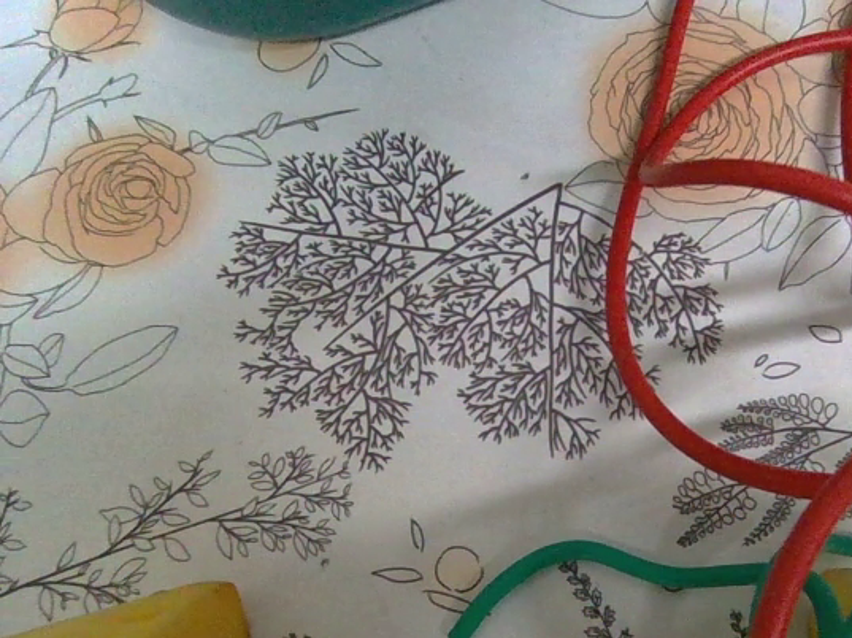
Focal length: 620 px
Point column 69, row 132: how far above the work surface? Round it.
It's 0.00 m up.
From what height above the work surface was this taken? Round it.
It's 0.10 m up.
